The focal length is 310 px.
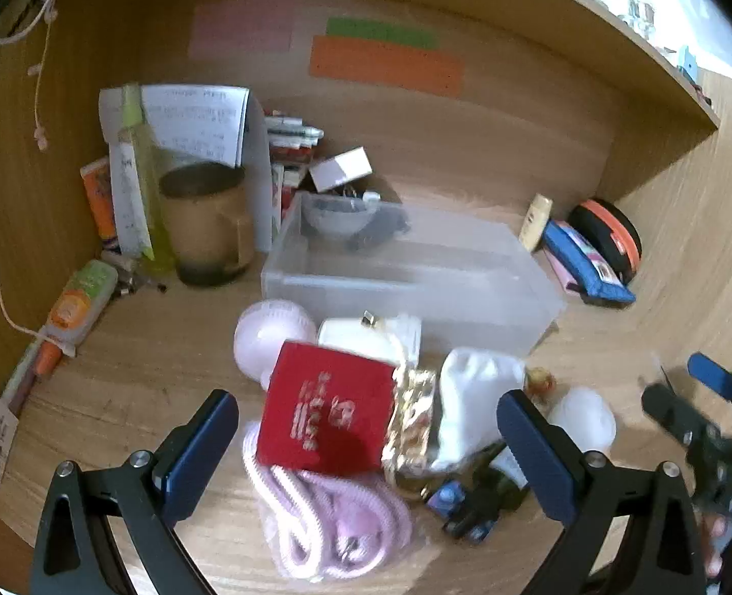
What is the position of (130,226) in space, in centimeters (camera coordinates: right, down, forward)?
(-28.0, -8.6, 28.9)

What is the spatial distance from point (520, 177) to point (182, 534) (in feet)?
1.914

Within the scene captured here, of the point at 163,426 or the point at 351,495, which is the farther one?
the point at 163,426

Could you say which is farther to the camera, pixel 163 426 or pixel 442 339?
pixel 442 339

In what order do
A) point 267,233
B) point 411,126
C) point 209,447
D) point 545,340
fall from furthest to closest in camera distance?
1. point 411,126
2. point 267,233
3. point 545,340
4. point 209,447

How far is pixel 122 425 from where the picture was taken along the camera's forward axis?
0.165 m

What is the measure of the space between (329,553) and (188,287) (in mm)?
282

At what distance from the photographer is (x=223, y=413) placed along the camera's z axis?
93 millimetres

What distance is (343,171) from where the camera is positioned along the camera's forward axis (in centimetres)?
35.2

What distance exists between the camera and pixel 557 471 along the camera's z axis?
0.195 ft

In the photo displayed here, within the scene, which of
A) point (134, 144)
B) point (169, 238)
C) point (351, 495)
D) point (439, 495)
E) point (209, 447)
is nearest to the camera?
point (209, 447)

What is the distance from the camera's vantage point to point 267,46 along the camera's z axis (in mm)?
294

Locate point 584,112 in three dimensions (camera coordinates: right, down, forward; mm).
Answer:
(358, -309, 353)

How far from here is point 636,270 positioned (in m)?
0.347

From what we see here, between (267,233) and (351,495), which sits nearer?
(351,495)

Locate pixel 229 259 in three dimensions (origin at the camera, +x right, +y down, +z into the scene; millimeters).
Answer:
(-134, -37, 286)

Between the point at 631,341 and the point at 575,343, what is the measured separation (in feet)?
0.446

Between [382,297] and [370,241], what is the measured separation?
0.162m

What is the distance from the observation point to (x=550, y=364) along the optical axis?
278mm

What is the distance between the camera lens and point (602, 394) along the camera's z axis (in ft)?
0.821

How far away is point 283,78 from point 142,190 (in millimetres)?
231

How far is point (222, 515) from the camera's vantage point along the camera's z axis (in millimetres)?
140

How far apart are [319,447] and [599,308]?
452mm
